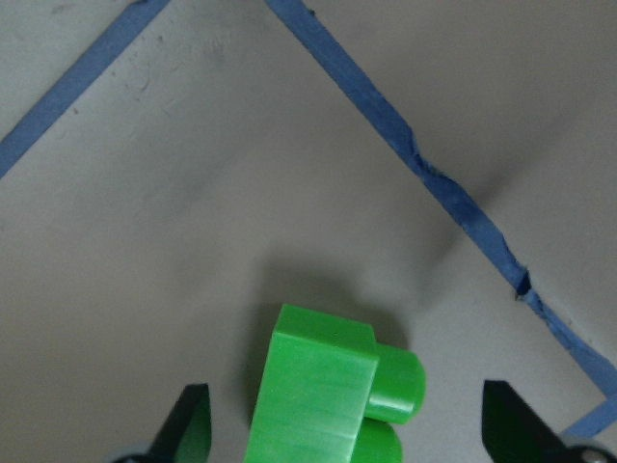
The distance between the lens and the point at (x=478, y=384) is 0.183m.
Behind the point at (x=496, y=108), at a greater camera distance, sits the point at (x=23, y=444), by 0.036m.
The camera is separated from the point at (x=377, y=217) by 0.176m.
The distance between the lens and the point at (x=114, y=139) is 0.178m.
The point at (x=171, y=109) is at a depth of 0.175m.
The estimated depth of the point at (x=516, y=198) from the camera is 0.171m.
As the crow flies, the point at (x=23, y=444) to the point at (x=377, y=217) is 0.189m.
